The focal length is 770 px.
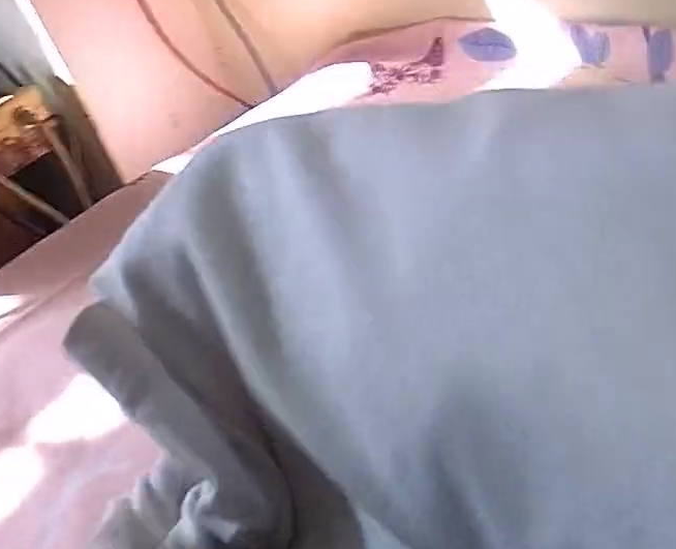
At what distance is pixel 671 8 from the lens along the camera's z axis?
1.073ft

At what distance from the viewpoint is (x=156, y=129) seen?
0.68m

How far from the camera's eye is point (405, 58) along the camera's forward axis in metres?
0.47

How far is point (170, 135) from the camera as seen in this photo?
68.5 cm
